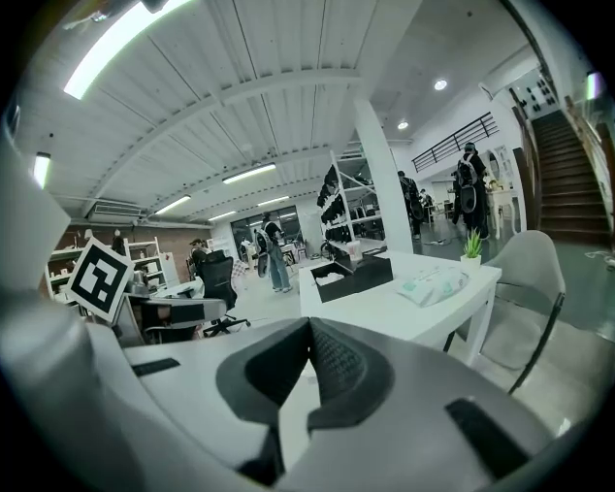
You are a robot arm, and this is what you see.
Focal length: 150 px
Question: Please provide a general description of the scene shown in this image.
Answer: The image shows a large indoor workspace with a white ceiling, bright strip lights and several people standing in the background. A white table holding a black open container, a soft plastic packet and a small green plant stands in front of the gripper. Shelves and a black office chair are visible on the left, and a staircase rises on the right.

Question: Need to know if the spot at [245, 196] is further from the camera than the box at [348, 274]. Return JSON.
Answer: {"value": true}

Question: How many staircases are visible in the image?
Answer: There is one staircase visible.

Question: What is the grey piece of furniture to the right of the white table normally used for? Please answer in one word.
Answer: Sitting

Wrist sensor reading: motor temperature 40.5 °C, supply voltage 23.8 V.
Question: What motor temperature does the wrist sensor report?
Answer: The wrist sensor reports a motor temperature of 40.5 °C.

